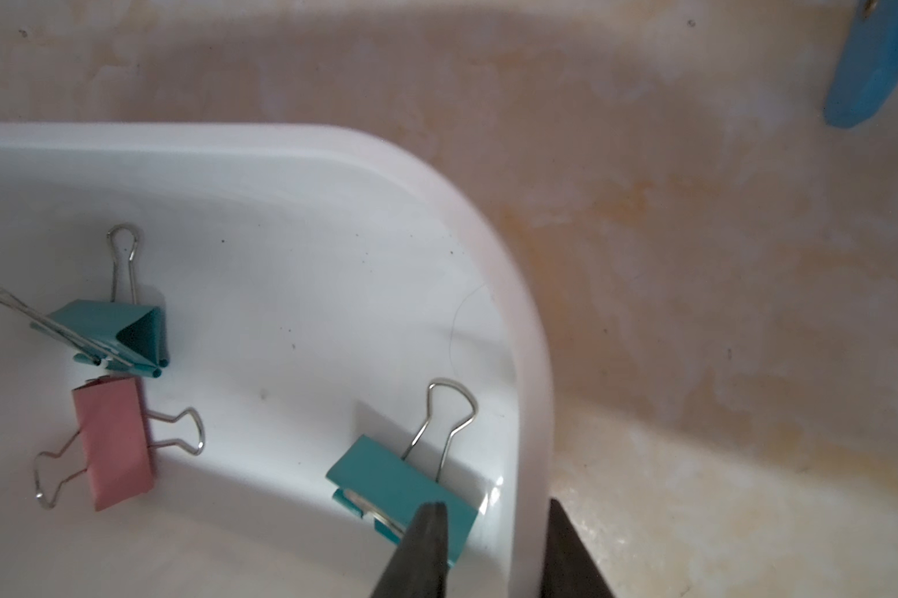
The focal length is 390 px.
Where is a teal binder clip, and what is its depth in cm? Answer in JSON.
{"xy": [382, 486], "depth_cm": 14.3}
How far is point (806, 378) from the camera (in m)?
0.118
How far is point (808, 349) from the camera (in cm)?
11.7
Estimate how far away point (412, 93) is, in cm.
14.3
